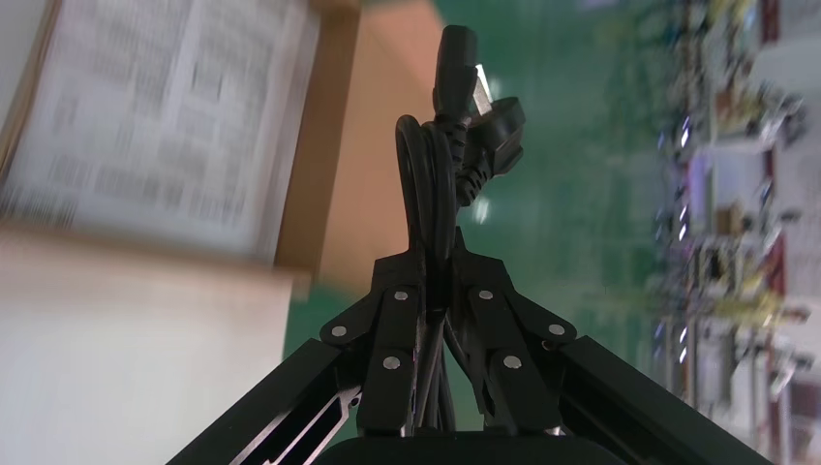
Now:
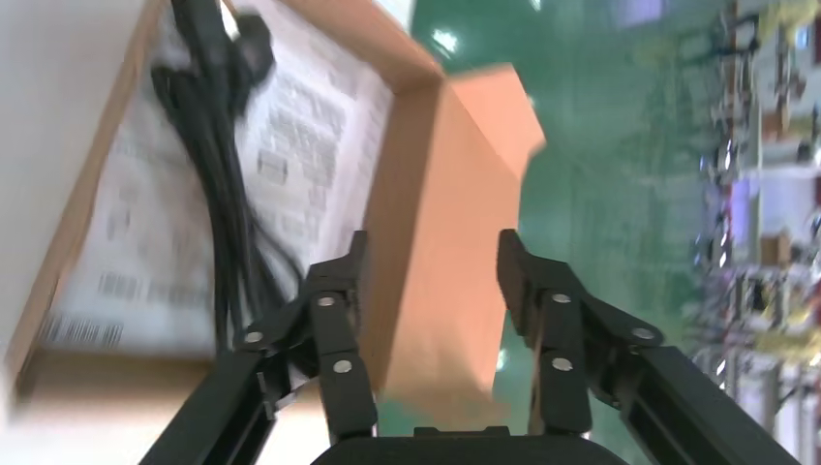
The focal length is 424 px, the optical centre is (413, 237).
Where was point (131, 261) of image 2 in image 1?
[75, 151]
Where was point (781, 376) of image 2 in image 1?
[737, 339]
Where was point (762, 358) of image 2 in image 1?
[719, 323]
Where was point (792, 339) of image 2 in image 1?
[745, 303]
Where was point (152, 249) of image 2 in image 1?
[94, 144]
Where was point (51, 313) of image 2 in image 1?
[3, 186]
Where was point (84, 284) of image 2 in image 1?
[32, 166]
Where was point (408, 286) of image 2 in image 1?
[333, 191]
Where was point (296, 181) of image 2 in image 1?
[230, 97]
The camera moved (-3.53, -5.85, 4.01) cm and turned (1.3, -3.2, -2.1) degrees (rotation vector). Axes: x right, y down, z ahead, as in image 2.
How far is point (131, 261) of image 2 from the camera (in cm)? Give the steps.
Same point in image 1: (75, 151)
Lens distortion: small
With the camera's turn undone = (75, 151) rotated by (-1.3, 3.2, 2.1) degrees = (116, 153)
Disparity in y = 153 − 261 = -108 px
Pixels from centre = 153 − 237 = -84 px
Depth = (focal length × move down − pixels from centre × move ahead) / disparity = (424 × (-5.85) − (-84) × 4.01) / (-108) = (-2480.4 − (-336.84)) / (-108) = -2143.56 / (-108) = 19.8 cm
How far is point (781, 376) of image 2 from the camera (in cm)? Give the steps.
Same point in image 1: (737, 339)
Lens distortion: small
With the camera's turn undone = (737, 339) rotated by (-1.3, 3.2, 2.1) degrees = (774, 367)
Disparity in y = 367 − 376 = -9 px, too small to triangulate
Estimated depth ≈ 407.6 cm
